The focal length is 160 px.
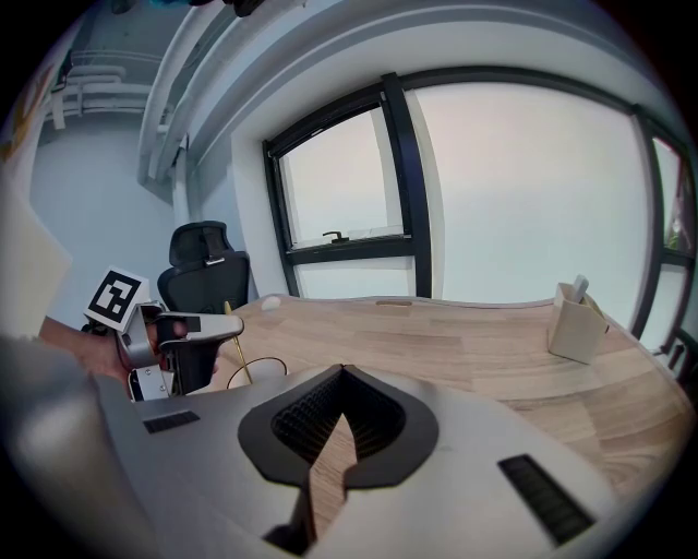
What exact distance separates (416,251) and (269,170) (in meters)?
1.06

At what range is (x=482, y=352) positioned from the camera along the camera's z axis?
0.806 feet

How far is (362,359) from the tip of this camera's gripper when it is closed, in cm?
22.0

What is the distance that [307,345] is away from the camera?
37.1cm

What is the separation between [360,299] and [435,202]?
1.878 feet

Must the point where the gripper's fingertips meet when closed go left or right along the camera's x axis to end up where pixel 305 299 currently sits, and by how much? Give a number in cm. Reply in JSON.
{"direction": "left", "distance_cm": 17.4}

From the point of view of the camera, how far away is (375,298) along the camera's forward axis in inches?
22.51

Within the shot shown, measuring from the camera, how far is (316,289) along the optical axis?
3.741 ft

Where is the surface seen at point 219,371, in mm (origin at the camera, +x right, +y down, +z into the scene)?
(-302, 207, 298)

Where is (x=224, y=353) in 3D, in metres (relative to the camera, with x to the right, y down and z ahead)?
(-0.335, 0.189, 0.360)

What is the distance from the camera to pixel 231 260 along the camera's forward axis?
0.72 meters

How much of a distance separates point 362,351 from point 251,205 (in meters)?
1.02

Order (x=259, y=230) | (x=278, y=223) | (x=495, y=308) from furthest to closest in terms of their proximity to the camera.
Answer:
(x=278, y=223) > (x=259, y=230) > (x=495, y=308)

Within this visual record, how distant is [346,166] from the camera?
797 millimetres

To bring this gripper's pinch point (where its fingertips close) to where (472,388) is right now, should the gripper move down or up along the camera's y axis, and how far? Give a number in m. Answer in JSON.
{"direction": "down", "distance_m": 0.106}

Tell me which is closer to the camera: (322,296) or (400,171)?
(400,171)

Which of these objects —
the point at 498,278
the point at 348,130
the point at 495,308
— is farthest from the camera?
the point at 348,130

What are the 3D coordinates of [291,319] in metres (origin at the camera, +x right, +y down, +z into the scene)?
(-0.187, 0.119, 0.513)

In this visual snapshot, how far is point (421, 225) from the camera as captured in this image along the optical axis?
2.156ft

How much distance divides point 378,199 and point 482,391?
0.85 m

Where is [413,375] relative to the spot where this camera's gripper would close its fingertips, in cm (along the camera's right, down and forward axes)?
(11.5, 10.1, 13.8)

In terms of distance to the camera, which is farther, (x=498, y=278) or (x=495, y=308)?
(x=498, y=278)

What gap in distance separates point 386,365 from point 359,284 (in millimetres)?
711

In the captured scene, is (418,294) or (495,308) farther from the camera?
(418,294)

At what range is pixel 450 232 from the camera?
0.69 m

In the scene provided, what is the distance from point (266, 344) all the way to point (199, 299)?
20.21 inches

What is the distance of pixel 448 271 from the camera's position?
0.75 meters
